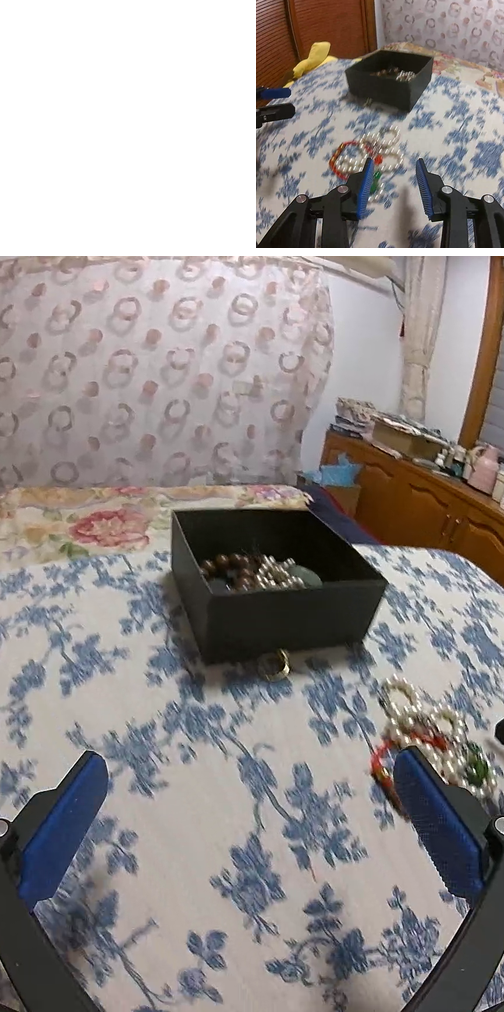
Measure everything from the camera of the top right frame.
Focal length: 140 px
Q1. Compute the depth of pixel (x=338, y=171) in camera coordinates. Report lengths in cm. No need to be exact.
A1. approximately 17 centimeters

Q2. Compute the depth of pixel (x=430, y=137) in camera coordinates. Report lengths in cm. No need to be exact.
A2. approximately 19 centimeters

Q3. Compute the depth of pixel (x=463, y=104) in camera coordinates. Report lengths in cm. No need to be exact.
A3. approximately 23 centimeters

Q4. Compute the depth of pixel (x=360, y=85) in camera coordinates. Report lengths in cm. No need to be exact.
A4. approximately 24 centimeters

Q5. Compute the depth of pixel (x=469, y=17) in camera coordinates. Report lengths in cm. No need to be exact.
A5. approximately 115 centimeters

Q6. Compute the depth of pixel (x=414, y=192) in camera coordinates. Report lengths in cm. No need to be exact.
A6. approximately 14 centimeters

